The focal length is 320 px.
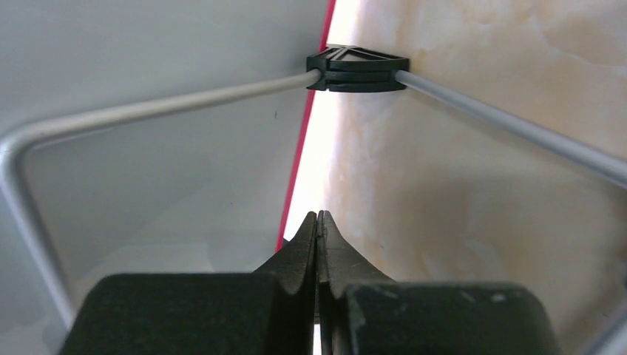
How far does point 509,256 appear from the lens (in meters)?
0.10

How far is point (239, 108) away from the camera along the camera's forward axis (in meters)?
0.14

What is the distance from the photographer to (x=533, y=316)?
3.1cm

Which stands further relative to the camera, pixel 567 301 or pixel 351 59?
pixel 351 59

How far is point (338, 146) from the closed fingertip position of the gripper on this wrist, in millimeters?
62

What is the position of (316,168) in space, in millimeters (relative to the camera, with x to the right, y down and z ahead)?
(-2, -7, 232)

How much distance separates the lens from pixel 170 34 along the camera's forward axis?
0.11 metres

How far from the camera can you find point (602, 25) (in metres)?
0.07

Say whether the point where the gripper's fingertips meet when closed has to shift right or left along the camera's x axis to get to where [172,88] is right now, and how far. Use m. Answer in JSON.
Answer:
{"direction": "left", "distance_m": 0.055}

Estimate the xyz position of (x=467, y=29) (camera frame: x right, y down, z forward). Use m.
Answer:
(0.049, -0.048, 0.104)

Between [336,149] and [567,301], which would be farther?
[336,149]

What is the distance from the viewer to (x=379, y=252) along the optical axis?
0.522ft

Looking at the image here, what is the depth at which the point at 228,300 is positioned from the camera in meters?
0.03

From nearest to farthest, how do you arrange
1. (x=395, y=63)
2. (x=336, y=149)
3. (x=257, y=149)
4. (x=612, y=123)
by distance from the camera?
(x=612, y=123), (x=395, y=63), (x=257, y=149), (x=336, y=149)

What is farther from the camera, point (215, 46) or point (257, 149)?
point (257, 149)

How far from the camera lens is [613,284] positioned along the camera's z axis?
2.81 inches

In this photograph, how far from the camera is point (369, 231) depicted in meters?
0.17

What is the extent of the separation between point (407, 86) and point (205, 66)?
3.20 inches

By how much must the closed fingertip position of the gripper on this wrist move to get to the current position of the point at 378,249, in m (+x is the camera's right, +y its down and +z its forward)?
(0.030, 0.017, 0.011)

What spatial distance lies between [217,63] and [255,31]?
0.02 metres

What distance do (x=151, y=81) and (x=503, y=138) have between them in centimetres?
11.8

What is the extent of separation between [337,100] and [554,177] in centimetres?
13.1

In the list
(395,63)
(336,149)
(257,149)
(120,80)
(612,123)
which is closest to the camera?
(612,123)

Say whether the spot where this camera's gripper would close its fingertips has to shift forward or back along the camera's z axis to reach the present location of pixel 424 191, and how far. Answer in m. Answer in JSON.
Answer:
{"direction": "back", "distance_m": 0.022}

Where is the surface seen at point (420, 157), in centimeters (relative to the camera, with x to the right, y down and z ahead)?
(4.1, -0.8, 12.8)

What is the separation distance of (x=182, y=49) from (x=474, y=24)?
10.0cm
